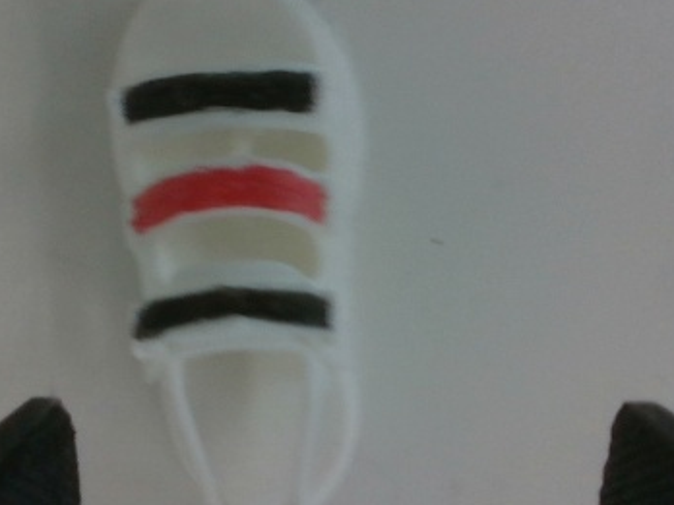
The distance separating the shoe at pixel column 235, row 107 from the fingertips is 0.099 metres.
